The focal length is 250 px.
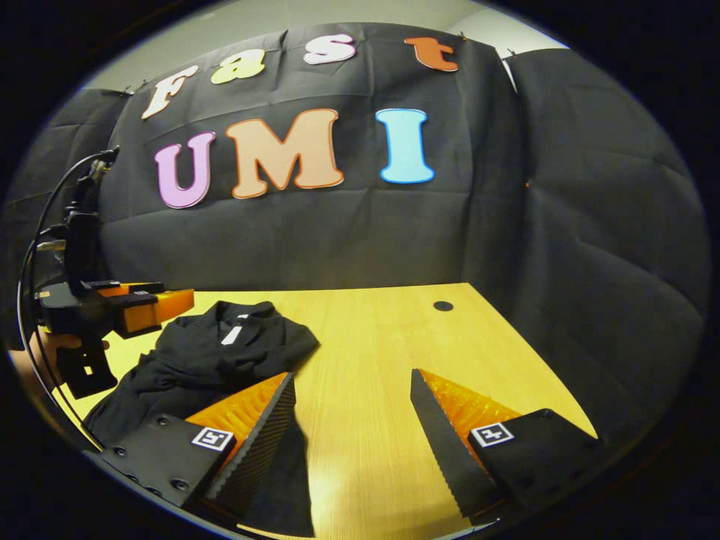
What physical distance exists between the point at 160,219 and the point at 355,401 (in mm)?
958

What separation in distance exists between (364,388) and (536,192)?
3.045 ft

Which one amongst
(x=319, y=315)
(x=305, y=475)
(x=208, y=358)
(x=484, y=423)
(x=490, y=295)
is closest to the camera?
(x=484, y=423)

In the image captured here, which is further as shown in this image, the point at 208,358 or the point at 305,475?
the point at 208,358

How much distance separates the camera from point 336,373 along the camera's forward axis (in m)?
0.383

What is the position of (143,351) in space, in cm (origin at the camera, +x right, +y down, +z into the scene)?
(-51.9, 20.4, 38.4)

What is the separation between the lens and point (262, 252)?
2.517 feet

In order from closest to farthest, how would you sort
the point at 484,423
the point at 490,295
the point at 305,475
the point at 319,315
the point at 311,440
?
the point at 484,423
the point at 305,475
the point at 311,440
the point at 319,315
the point at 490,295

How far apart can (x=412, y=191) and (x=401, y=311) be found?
41.4cm

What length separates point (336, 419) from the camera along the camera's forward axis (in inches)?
11.06

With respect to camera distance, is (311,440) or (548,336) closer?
(311,440)

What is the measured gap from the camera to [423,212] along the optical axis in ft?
2.428

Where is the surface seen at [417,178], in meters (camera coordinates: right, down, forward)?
(0.179, -0.326, 0.706)

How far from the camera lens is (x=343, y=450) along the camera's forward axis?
22.6 cm

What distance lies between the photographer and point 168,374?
0.319 metres

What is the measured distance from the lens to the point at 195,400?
0.897 ft

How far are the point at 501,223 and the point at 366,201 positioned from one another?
48.4 centimetres

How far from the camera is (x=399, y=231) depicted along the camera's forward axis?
0.755 meters

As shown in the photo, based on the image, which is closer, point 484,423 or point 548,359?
point 484,423

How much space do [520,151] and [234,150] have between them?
100.7 cm

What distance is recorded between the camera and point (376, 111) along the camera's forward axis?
63.3cm

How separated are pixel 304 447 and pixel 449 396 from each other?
250 millimetres

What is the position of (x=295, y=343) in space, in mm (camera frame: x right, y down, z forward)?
(-129, 163, 460)
